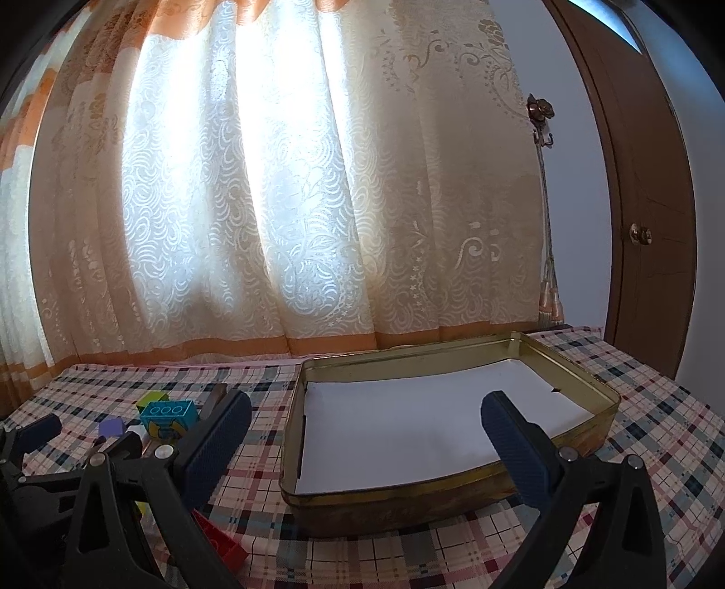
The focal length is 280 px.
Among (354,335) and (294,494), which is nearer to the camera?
(294,494)

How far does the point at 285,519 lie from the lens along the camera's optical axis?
0.517ft

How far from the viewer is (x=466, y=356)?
343mm

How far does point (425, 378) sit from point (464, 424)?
96 millimetres

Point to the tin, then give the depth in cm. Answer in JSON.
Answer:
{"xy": [453, 503], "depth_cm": 14.3}

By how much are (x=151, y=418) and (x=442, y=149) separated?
0.509 m

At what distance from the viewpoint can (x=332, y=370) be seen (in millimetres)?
327

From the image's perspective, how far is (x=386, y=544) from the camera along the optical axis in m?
0.136

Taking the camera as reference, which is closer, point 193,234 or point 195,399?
point 195,399

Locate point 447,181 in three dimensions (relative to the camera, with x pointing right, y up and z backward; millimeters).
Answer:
(120, 194, -367)

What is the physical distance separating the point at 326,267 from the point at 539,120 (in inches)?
21.75

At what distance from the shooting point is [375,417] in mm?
273

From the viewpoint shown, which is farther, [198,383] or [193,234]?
[193,234]

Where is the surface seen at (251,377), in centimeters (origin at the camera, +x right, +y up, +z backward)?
(-17.0, -9.7, -38.2)

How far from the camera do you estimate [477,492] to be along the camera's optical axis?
5.62 inches

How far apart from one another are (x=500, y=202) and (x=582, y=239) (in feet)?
0.979

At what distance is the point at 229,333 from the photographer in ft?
1.413

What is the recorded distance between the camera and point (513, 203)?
15.06 inches
